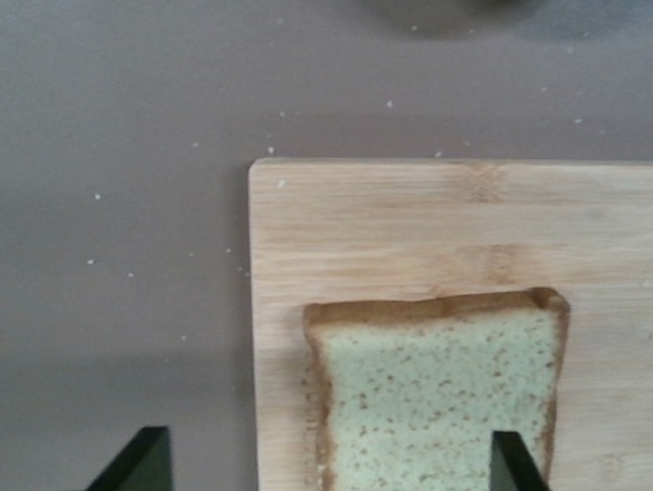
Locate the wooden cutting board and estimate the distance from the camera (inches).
(x=385, y=220), 9.6 inches
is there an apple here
Nope
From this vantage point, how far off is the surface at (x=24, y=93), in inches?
9.4
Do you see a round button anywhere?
Nope
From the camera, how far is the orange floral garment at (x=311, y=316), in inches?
No orange floral garment in this image
